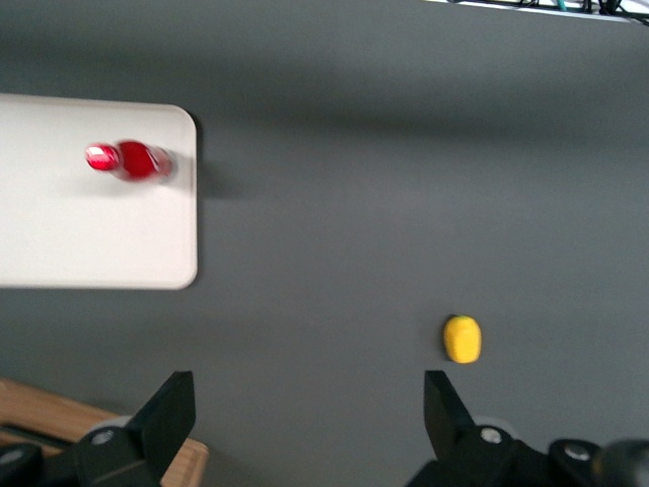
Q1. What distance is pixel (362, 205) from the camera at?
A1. 61.1 centimeters.

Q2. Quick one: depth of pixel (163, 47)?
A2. 54.7 centimeters.

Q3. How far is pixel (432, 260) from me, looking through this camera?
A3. 63.7 centimeters.

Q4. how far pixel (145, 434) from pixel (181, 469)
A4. 56.8 centimeters.

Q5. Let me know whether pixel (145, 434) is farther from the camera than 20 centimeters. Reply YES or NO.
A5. NO.

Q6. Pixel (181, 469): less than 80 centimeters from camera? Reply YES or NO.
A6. YES.

